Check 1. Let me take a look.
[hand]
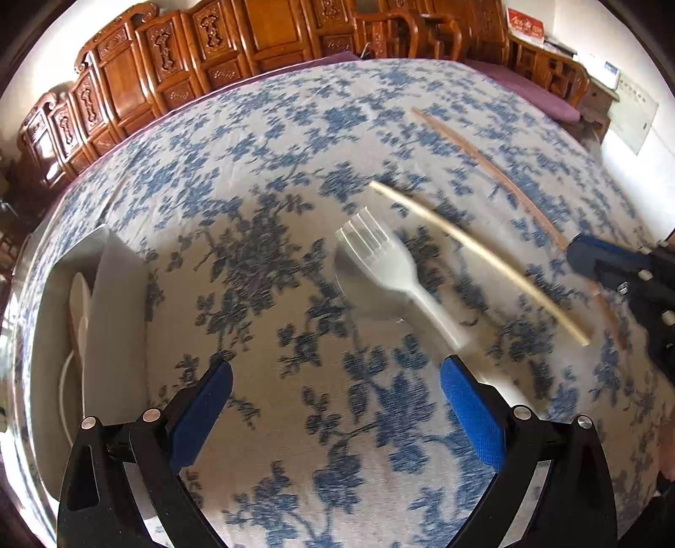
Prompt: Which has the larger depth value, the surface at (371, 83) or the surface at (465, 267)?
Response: As for the surface at (371, 83) and the surface at (465, 267), the farther away is the surface at (371, 83).

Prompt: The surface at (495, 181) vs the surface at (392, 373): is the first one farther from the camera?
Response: yes

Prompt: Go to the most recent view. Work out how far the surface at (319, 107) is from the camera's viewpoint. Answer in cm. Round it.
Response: Relative to the camera, the surface at (319, 107) sits at a depth of 26 centimetres.

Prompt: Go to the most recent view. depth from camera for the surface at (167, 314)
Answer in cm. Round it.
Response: From the lens, the surface at (167, 314) is about 15 centimetres away.

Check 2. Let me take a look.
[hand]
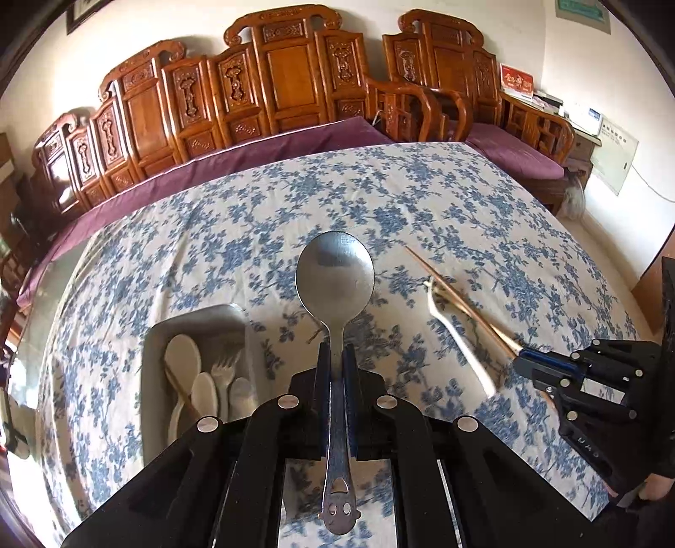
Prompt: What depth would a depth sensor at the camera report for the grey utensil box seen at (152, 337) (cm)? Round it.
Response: The distance from the camera to the grey utensil box seen at (152, 337) is 22 centimetres.

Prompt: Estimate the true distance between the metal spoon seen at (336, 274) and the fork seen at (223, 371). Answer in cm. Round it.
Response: Taking depth into account, the metal spoon seen at (336, 274) and the fork seen at (223, 371) are 18 centimetres apart.

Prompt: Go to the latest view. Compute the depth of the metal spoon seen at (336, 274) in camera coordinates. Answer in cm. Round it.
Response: The metal spoon seen at (336, 274) sits 15 centimetres from the camera.

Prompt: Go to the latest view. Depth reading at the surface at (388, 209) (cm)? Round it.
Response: Relative to the camera, the surface at (388, 209) sits at a depth of 39 centimetres.

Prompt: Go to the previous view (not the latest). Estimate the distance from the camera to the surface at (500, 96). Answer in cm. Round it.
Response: The surface at (500, 96) appears at a camera distance of 28 centimetres.

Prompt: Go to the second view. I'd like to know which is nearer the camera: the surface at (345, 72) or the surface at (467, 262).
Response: In the depth comparison of the surface at (345, 72) and the surface at (467, 262), the closer one is the surface at (467, 262).

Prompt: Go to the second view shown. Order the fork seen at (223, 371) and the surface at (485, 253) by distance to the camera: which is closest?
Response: In the comparison between the fork seen at (223, 371) and the surface at (485, 253), the closer to the camera is the fork seen at (223, 371).

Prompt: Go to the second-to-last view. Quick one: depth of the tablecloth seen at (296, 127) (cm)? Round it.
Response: Looking through the camera, the tablecloth seen at (296, 127) is about 25 centimetres away.

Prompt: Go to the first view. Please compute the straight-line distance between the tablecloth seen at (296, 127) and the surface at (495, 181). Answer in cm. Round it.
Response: The segment joining the tablecloth seen at (296, 127) and the surface at (495, 181) has a length of 21 centimetres.

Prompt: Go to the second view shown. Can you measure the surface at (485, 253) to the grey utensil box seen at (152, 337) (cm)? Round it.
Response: The real-world distance between the surface at (485, 253) and the grey utensil box seen at (152, 337) is approximately 43 centimetres.

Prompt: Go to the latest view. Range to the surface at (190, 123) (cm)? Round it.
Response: Seen from the camera, the surface at (190, 123) lies at a depth of 86 centimetres.

